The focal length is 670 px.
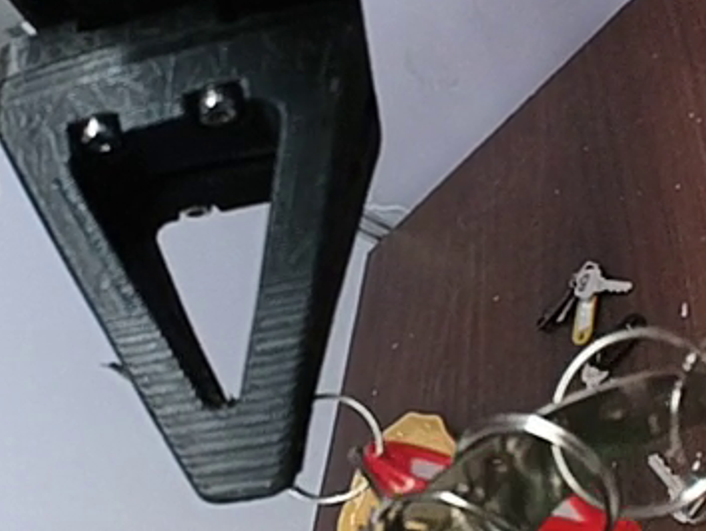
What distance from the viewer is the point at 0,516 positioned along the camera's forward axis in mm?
599

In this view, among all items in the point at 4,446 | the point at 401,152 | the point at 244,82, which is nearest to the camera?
the point at 244,82

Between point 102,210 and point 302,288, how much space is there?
3.7 centimetres

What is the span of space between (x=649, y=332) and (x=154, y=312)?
0.37m

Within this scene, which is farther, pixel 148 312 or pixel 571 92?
pixel 571 92

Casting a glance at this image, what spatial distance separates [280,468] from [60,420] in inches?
26.42

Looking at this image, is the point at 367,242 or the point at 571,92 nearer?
the point at 571,92

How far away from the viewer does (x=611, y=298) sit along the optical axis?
461mm

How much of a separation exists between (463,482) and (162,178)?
0.07 m

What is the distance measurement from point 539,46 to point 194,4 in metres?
0.69

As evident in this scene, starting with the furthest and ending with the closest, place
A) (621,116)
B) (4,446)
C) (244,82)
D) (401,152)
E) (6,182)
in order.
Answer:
1. (401,152)
2. (6,182)
3. (4,446)
4. (621,116)
5. (244,82)

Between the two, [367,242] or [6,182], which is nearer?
[6,182]

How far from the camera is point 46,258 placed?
2.485 feet

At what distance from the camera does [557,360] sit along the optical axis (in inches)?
19.28

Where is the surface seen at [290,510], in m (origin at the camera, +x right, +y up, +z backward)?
(-0.074, -0.286, -0.751)

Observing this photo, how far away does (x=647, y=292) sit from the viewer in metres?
0.43

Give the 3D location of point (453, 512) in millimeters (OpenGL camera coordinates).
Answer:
(15, -38, -98)

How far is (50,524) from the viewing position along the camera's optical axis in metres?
0.62

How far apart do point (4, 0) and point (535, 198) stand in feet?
1.85

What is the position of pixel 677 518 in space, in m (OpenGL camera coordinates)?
(0.178, -0.139, -0.322)

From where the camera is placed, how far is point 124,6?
0.328 ft

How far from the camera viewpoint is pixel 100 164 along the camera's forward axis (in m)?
0.11

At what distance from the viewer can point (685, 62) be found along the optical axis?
483mm
